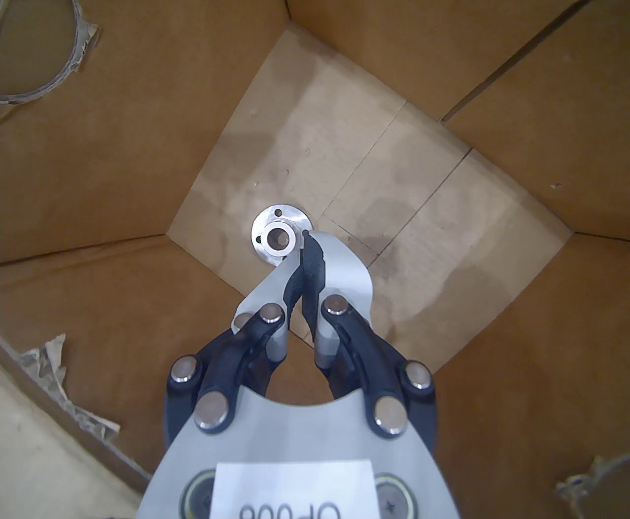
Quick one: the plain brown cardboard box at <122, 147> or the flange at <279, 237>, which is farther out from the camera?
The flange is more distant.

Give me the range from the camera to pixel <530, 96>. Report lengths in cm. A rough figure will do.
Maybe 10 cm.

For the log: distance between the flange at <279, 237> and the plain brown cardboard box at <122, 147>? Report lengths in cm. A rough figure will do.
Around 13 cm.

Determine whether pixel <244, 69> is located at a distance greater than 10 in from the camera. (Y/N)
N

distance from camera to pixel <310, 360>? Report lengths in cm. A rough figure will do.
Depth: 22 cm.

